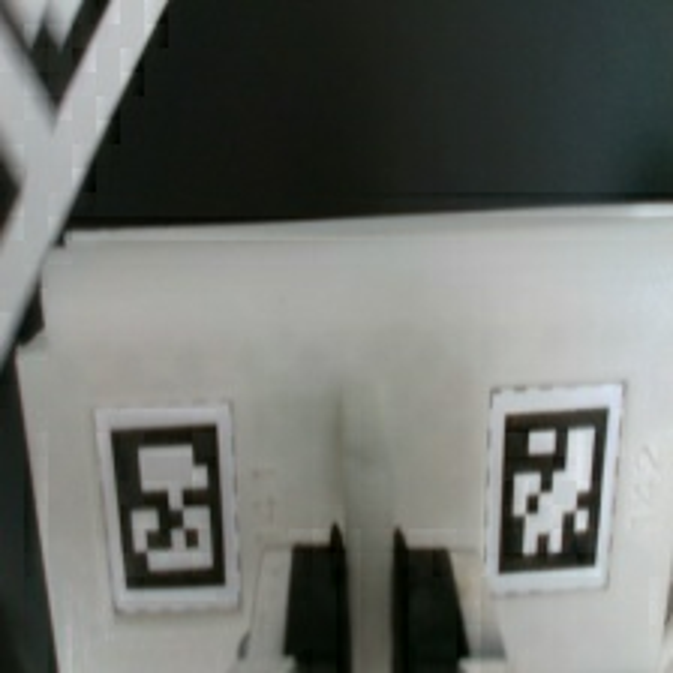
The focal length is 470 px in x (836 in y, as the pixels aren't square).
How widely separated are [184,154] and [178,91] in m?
0.010

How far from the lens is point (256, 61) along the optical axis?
142 millimetres

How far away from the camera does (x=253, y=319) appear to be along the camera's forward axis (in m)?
0.117

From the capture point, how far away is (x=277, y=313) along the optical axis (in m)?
0.117

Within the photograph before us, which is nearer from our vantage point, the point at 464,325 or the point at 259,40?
the point at 464,325

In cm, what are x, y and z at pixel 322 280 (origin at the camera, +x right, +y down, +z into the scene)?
(-0.4, -0.7, 11.6)

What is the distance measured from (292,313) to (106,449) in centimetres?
5.2

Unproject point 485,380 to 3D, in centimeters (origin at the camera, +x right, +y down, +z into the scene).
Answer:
(3.6, 0.7, 12.0)

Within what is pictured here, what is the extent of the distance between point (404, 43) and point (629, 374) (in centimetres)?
8.0

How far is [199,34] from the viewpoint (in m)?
0.140

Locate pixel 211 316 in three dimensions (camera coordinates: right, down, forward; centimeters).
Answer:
(-3.2, -0.2, 11.7)

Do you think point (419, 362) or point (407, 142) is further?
point (407, 142)

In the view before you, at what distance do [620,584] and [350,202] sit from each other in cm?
9.8

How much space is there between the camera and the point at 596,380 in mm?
120

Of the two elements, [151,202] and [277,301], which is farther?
[151,202]

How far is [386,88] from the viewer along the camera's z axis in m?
0.145

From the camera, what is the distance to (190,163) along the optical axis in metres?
0.146

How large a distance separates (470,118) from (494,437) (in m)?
0.058

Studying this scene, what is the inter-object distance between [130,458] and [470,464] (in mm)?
88

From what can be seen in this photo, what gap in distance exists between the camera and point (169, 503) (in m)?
0.124

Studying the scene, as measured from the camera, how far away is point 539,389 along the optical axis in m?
0.121
